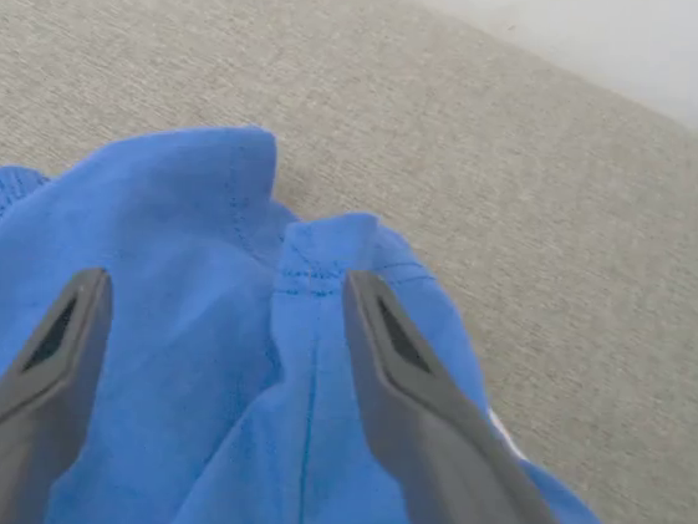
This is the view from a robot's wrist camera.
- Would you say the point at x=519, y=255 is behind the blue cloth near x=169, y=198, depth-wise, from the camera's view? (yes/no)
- Yes
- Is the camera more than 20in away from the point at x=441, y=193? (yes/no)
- No
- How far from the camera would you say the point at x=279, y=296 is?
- About 14.3cm
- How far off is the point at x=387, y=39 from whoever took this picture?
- About 29.9cm
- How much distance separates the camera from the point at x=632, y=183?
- About 28.9cm
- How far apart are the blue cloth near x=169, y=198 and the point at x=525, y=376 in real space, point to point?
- About 13.2cm
